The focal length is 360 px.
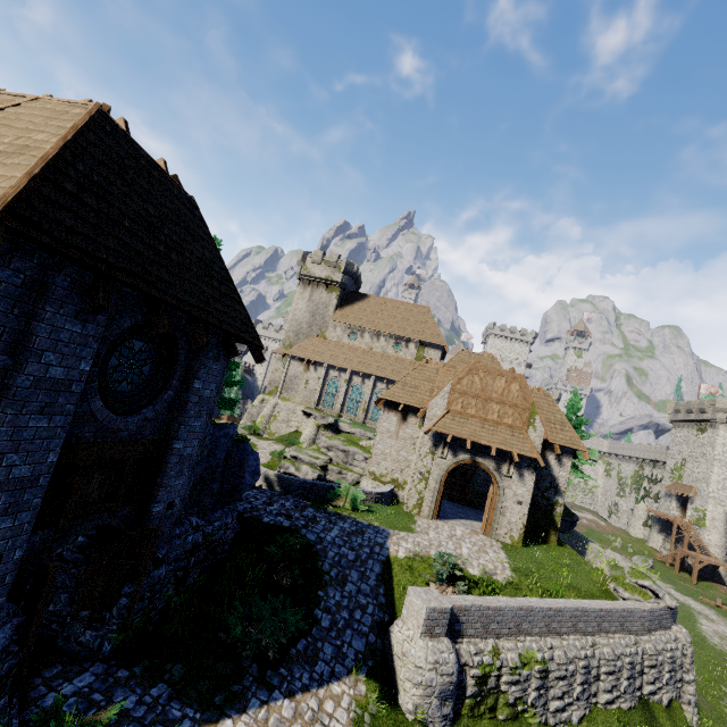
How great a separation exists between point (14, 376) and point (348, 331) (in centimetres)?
4306

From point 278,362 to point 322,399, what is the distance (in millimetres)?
9101

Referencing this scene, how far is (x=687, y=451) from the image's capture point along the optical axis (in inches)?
2105

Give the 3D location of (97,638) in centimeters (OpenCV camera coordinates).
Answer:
(-557, 576, 761)

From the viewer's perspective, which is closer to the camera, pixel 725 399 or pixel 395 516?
pixel 395 516

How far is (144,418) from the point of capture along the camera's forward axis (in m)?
7.79

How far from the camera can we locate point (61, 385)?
5.58 metres

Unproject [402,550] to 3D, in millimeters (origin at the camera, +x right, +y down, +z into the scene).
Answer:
(1569, 7482, 14555)

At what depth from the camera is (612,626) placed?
14.4 m

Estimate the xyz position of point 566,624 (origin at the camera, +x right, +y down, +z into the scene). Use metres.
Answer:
(7.38, 9.49, 13.23)

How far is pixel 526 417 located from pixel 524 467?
2.71m

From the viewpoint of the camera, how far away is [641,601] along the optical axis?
1625 centimetres

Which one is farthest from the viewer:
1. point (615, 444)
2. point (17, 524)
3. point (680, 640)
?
point (615, 444)

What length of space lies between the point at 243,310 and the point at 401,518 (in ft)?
44.9

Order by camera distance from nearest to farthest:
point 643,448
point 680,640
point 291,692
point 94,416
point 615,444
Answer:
1. point 94,416
2. point 291,692
3. point 680,640
4. point 643,448
5. point 615,444

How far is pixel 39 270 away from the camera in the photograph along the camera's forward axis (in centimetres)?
508

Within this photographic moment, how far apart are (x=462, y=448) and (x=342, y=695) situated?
13.4 meters

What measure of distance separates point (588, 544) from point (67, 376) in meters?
28.8

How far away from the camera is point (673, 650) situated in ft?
51.0

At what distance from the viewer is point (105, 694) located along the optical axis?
22.6ft

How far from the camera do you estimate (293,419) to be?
1693 inches

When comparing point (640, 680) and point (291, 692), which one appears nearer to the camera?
point (291, 692)

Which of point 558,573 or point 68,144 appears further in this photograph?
point 558,573
